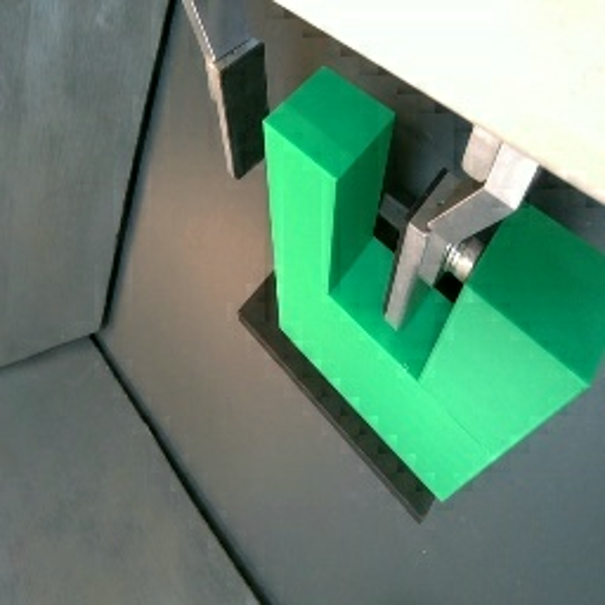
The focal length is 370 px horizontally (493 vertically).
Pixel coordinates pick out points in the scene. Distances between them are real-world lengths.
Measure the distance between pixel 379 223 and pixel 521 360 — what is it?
0.109m

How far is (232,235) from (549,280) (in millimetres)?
194

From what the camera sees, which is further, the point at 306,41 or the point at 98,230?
the point at 98,230

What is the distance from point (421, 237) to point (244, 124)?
0.260ft

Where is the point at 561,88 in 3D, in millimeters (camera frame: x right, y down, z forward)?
(39, -24, 54)

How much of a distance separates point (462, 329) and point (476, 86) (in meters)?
0.050

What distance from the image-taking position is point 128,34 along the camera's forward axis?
252 millimetres

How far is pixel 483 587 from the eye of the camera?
0.610ft

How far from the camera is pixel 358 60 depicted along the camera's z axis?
19.2 cm

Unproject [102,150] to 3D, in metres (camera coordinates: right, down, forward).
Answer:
(-0.147, -0.087, 0.278)

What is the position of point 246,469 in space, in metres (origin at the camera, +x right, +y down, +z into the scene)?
(-0.035, 0.091, 0.267)

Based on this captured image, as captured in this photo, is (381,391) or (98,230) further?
(98,230)

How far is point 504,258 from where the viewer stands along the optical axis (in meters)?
0.092

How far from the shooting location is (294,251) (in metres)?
0.144

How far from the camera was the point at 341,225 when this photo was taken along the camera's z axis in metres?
0.122

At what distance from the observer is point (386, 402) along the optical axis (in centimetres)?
15.2

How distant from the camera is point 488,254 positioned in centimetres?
9.3

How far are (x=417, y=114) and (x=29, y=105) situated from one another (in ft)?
0.872

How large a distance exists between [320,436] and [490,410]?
0.447 ft

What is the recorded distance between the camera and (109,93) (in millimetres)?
265

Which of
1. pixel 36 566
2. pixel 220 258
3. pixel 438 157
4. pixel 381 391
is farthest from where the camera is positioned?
pixel 36 566

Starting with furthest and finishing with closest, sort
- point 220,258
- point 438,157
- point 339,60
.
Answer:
point 220,258 > point 339,60 > point 438,157

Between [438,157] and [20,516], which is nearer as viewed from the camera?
[438,157]
